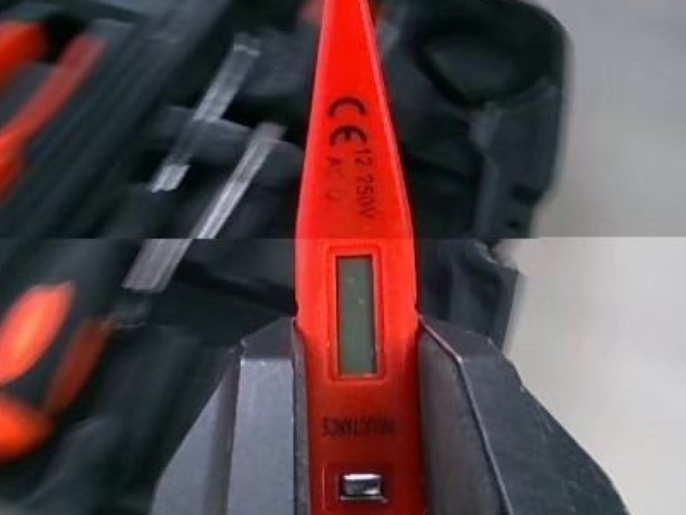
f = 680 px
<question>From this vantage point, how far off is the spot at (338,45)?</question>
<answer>0.107 m</answer>
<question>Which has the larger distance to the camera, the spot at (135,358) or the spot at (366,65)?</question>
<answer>the spot at (135,358)</answer>
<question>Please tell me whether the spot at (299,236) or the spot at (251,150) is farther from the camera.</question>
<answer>the spot at (251,150)</answer>
